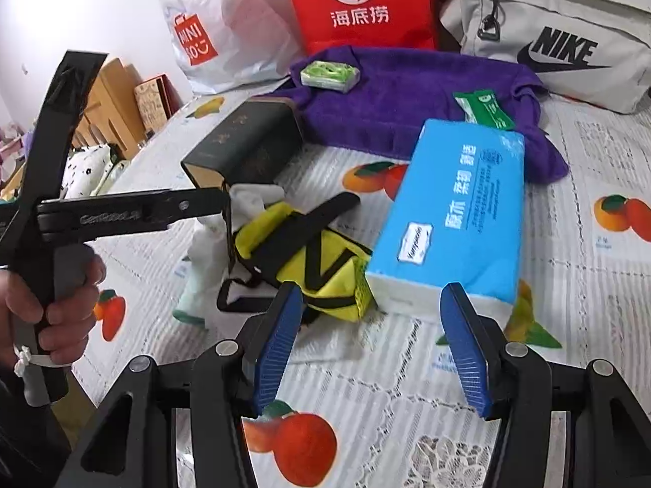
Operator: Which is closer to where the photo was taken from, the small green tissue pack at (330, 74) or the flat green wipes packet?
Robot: The flat green wipes packet
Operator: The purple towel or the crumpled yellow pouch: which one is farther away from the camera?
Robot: The purple towel
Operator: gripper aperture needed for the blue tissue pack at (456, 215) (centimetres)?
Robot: About 8.6 cm
